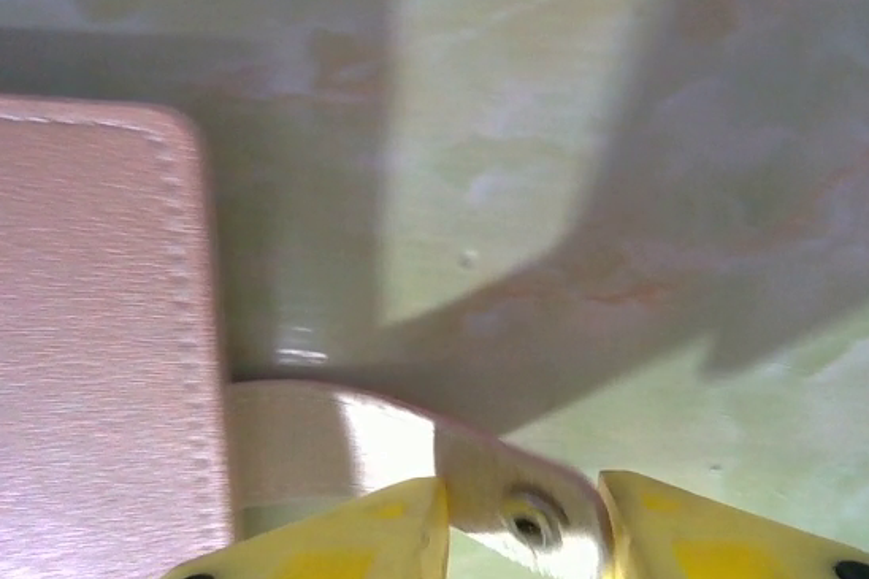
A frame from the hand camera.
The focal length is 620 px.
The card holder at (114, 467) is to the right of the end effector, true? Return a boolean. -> False
